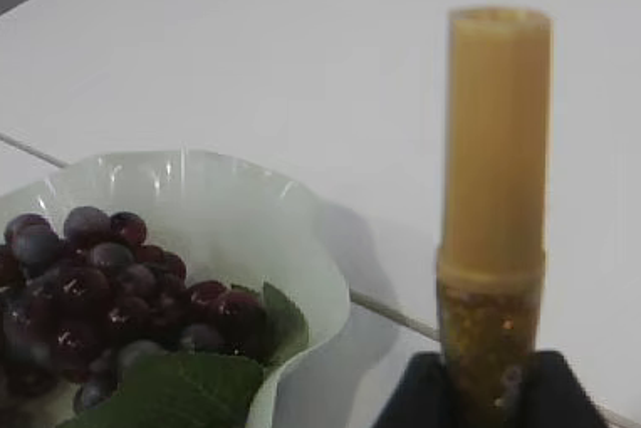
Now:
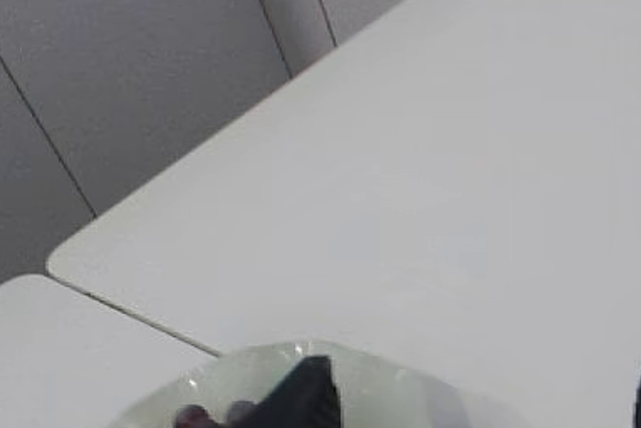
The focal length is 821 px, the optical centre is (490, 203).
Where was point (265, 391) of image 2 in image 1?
[132, 206]
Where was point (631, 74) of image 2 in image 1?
out of view
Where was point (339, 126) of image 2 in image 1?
out of view
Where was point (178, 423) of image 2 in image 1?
[7, 232]
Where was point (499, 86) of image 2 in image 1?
out of view
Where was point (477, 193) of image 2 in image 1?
[406, 14]
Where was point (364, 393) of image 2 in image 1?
[244, 208]
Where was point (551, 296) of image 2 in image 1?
hidden
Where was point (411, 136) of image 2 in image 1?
out of view
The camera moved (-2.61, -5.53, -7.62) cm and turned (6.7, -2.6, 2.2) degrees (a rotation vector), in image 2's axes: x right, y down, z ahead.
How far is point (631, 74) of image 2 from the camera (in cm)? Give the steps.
Match in image 1: out of view, so can't triangulate
Depth by eye ≈ 77.5 cm
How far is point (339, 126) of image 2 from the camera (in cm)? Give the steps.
Match in image 1: out of view, so can't triangulate
Depth by eye ≈ 81.2 cm
